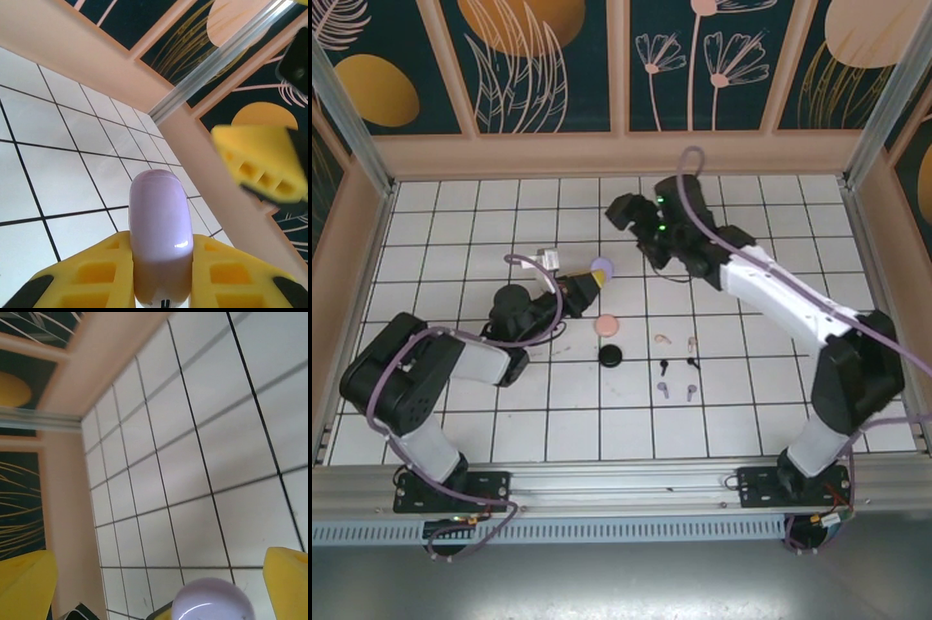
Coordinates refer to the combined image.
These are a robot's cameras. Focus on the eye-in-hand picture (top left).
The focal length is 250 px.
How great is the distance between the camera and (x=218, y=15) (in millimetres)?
639

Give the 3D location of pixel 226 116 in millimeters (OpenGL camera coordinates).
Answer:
(219, 112, -757)

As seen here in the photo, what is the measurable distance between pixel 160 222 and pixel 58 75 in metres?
0.49

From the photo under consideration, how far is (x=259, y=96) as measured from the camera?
716mm

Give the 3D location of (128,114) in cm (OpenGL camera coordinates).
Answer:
(-6.5, 10.1, -65.6)

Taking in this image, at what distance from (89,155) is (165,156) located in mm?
298

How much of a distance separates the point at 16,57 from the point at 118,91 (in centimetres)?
29.3

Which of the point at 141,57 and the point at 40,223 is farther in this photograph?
the point at 141,57

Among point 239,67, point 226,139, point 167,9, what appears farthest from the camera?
point 239,67

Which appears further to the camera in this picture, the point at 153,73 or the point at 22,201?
the point at 153,73

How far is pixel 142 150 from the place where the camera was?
57.5 cm

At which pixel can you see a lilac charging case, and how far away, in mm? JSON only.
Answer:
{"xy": [160, 224], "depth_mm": 74}

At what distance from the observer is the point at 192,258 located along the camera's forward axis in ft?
0.24

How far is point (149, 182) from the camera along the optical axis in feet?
0.28

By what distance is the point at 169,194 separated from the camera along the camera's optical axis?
0.08 meters

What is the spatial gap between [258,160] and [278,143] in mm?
30

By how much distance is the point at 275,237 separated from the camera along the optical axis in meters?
0.65

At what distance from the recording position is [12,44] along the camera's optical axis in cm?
43.4
